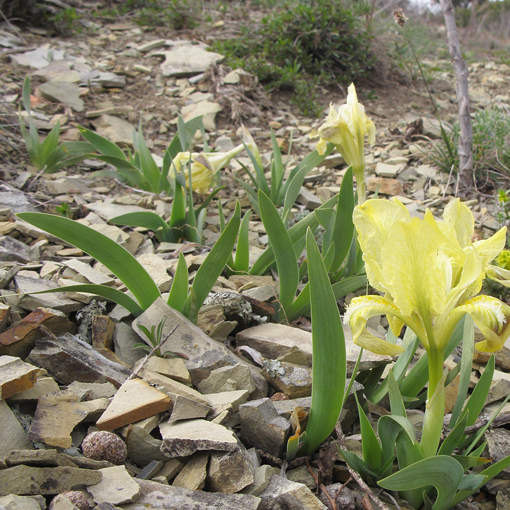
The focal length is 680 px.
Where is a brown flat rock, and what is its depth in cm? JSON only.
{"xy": [133, 405], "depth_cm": 33.5}
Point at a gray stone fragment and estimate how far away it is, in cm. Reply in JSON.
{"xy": [303, 341], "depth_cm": 42.5}
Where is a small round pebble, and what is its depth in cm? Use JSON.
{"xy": [104, 447], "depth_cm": 31.8}
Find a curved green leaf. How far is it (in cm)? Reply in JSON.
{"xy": [324, 352], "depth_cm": 32.3}
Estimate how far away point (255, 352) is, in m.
0.418
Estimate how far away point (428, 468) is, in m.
0.294
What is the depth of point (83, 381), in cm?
36.8
